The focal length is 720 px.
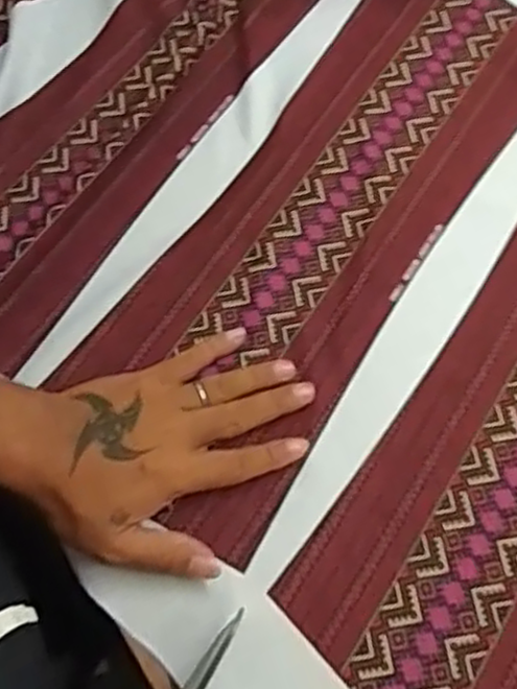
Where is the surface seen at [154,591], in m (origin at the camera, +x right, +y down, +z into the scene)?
(-0.059, 0.136, 0.458)

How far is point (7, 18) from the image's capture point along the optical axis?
0.557 metres

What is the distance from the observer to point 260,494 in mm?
470

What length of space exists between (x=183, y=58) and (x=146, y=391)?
0.829 ft

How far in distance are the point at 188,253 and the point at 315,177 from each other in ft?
0.356

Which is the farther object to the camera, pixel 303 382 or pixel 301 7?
pixel 301 7

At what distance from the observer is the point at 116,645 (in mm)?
582

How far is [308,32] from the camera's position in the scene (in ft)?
1.774

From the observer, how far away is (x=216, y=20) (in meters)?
0.540

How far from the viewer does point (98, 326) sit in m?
0.500

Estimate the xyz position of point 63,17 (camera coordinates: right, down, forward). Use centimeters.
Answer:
(-15.9, -26.6, 55.2)

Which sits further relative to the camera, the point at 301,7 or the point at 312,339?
the point at 301,7

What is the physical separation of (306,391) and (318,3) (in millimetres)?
311

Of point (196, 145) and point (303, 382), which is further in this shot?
point (196, 145)

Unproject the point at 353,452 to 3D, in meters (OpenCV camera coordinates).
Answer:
(0.061, 0.063, 0.473)

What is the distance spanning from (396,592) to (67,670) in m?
0.213

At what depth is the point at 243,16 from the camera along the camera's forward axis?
1.767 ft

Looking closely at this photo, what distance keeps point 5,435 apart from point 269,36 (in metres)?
0.346

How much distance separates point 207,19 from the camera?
0.541 meters

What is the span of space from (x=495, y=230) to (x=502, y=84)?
121 millimetres

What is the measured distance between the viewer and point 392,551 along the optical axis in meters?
0.459
